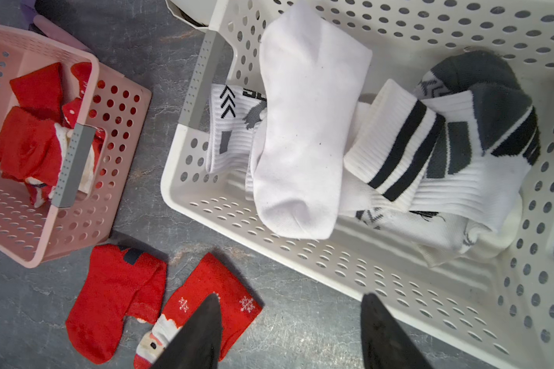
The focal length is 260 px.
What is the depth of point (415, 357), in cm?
6.8
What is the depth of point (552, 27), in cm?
17.1
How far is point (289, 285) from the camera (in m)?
0.269
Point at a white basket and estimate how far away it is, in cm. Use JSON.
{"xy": [517, 310], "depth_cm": 18.1}
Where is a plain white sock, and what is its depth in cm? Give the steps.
Location: (313, 60)
Edge pixels: (276, 233), (322, 19)
Size in pixels = √((322 - 276)² + (233 - 19)²) = 219 px
Real size ≈ 16.2 cm
Depth = focal length · real size / size in pixels = 260 · 16.2 / 219 = 19.2 cm
